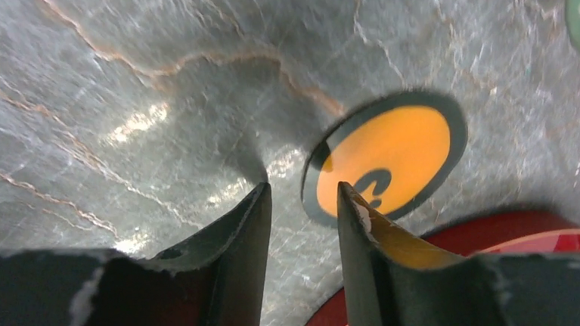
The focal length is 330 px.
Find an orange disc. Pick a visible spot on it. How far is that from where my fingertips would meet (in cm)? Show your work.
Where the fingertips would meet: at (302, 189), depth ~ 14.9 cm
Orange disc: at (392, 150), depth ~ 16.1 cm
Ahead = object depth - fingertip depth = 16.1 - 14.9 = 1.2 cm
Right of the fingertips ~ 4.4 cm
Down from the fingertips ~ -1.8 cm
Total distance = sqrt(ahead**2 + right**2 + down**2) = sqrt(1.2**2 + 4.4**2 + (-1.8)**2) = 4.9 cm
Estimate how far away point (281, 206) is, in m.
0.16
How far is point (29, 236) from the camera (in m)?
0.13
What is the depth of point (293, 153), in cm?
14.6
